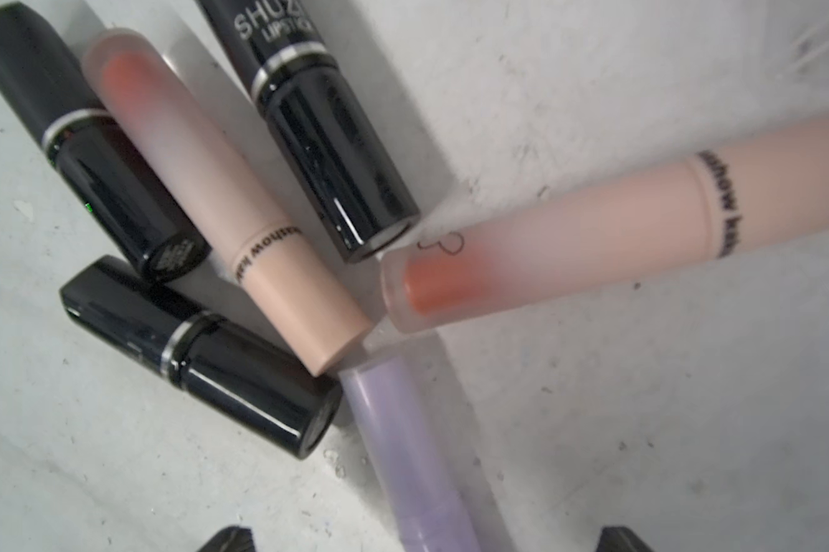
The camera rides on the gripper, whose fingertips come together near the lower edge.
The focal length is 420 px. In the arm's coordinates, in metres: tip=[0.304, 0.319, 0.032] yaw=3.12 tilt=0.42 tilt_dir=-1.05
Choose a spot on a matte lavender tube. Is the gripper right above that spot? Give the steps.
Matte lavender tube: pixel (438, 537)
Going straight down, the gripper lands at: (431, 535)
Error right in the picture ≈ 0.001 m
Error up in the picture ≈ -0.001 m
Picture right, in the arm's axes = (cos(yaw), sin(yaw)) = (cos(3.12), sin(3.12)) = (-1.000, 0.022)
Picture up, in the arm's axes = (-sin(yaw), cos(yaw)) = (-0.022, -1.000)
Move = error right · picture right + error up · picture up = 0.001 · (-1.000, 0.022) + (-0.001) · (-0.022, -1.000) = (-0.001, 0.001) m
New position = tip + move = (0.304, 0.319) + (-0.001, 0.001) = (0.303, 0.320) m
Distance to move = √((-0.001)² + 0.001²) = 0.001 m
Lined up (within 0.02 m)? 0.001 < 0.02, so yes
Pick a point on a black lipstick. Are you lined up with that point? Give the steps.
Black lipstick: pixel (27, 60)
Going straight down, the gripper lands at: (431, 535)
Error right in the picture ≈ -0.102 m
Error up in the picture ≈ 0.107 m
Picture right, in the arm's axes = (cos(yaw), sin(yaw)) = (cos(3.12), sin(3.12)) = (-1.000, 0.022)
Picture up, in the arm's axes = (-sin(yaw), cos(yaw)) = (-0.022, -1.000)
Move = error right · picture right + error up · picture up = -0.102 · (-1.000, 0.022) + 0.107 · (-0.022, -1.000) = (0.100, -0.109) m
New position = tip + move = (0.304, 0.319) + (0.100, -0.109) = (0.404, 0.210) m
Distance to move = √(0.100² + (-0.109)²) = 0.148 m
Lined up (within 0.02 m)? 0.148 ≥ 0.02, so no
